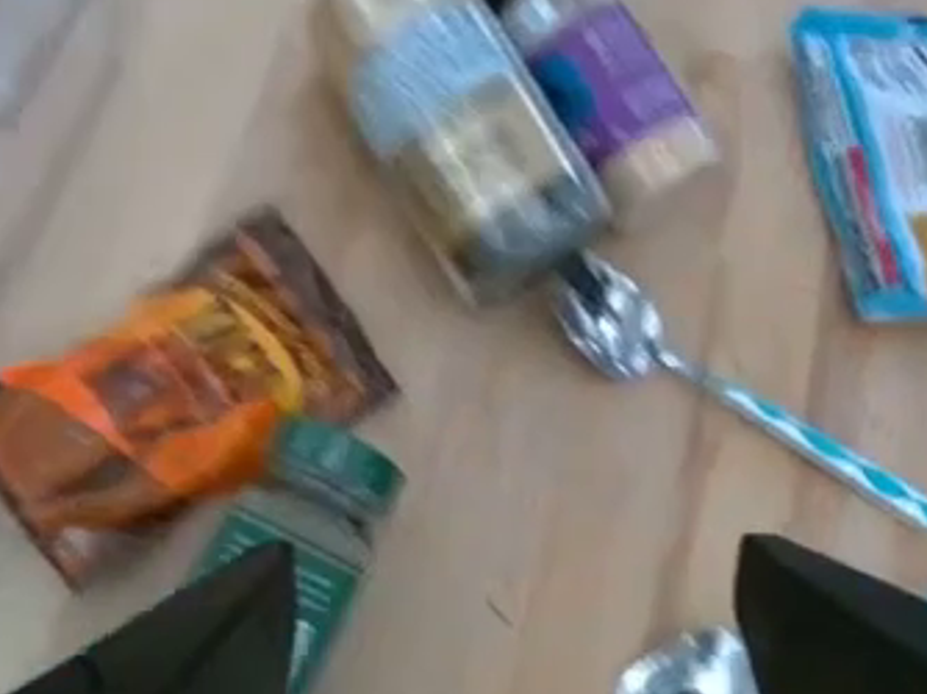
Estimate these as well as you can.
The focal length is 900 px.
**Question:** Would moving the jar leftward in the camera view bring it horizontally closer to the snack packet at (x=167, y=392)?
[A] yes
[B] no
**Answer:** [A] yes

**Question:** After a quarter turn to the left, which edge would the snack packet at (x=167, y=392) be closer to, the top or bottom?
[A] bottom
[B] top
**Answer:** [A] bottom

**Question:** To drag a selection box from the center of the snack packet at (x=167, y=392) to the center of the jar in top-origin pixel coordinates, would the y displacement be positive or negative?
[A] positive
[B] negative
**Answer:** [A] positive

